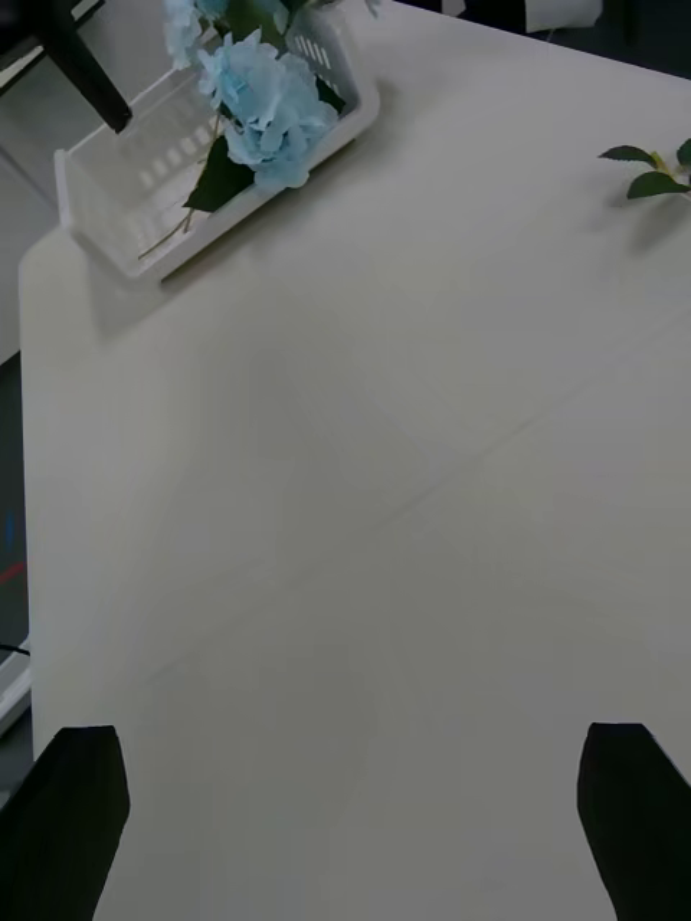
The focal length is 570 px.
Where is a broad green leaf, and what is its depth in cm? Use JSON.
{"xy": [219, 180], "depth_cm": 63.1}
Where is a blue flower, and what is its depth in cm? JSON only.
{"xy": [277, 117], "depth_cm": 58.7}
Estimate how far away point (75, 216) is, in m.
0.645
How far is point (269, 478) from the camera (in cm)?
44.7
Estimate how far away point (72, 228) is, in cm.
62.0
